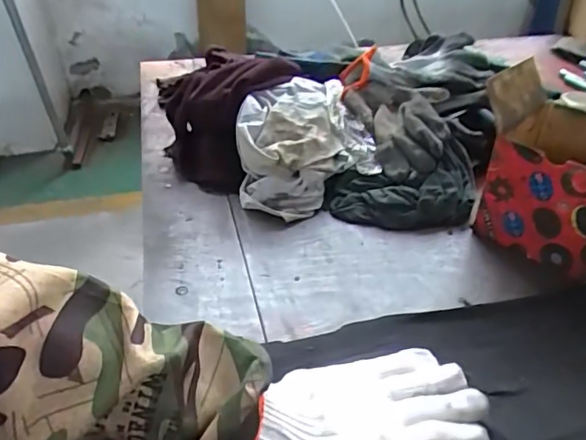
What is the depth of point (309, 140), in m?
0.631
